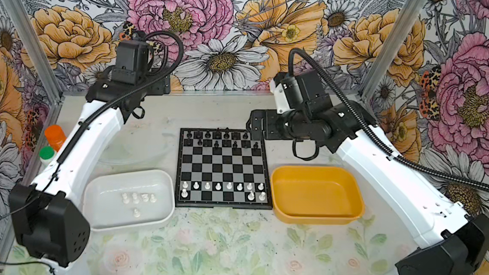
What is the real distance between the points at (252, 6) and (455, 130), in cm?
65.9
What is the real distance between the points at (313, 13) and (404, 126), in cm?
47.5
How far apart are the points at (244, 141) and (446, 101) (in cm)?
57.3
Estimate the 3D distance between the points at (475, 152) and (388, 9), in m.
0.50
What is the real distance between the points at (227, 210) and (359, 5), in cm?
75.6
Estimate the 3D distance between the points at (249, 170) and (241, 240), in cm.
21.9
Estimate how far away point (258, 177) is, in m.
0.99
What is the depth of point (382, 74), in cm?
119.1
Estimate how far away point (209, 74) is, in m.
1.23
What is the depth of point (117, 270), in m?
0.83
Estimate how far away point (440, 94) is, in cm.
90.9
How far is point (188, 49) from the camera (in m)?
1.14
